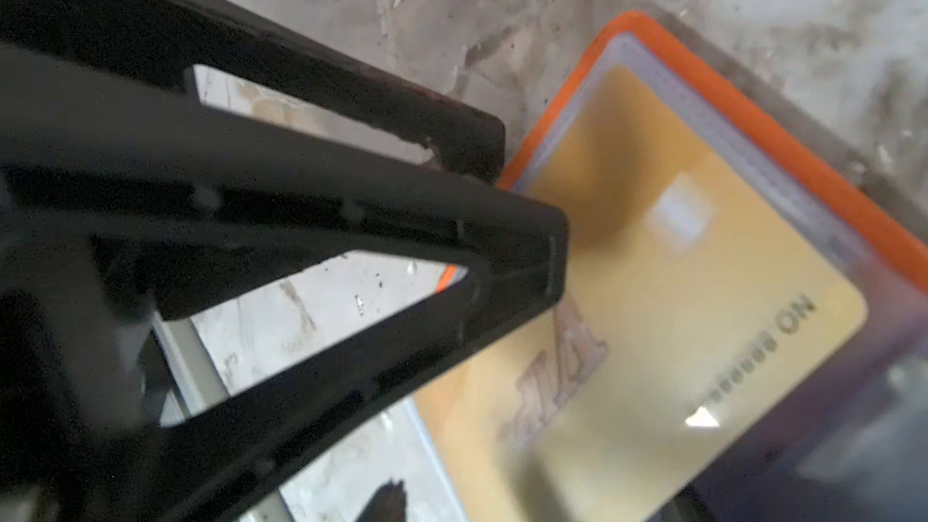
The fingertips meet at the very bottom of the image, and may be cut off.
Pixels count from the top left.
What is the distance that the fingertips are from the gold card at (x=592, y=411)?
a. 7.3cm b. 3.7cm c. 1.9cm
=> c
